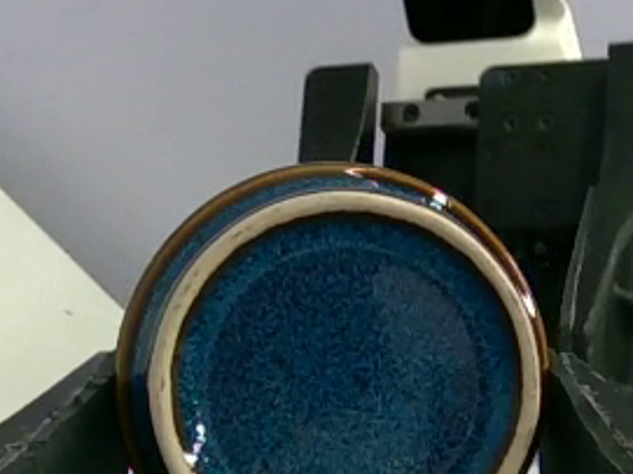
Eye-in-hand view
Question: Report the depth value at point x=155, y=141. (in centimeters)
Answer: Estimated at 79.7 centimeters.

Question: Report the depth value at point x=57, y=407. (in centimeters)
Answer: Estimated at 12.5 centimeters.

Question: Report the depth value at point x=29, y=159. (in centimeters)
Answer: Estimated at 81.5 centimeters.

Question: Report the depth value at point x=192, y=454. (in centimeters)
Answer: Estimated at 12.8 centimeters.

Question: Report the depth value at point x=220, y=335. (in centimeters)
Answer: Estimated at 13.1 centimeters.

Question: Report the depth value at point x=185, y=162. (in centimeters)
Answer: Estimated at 79.9 centimeters.

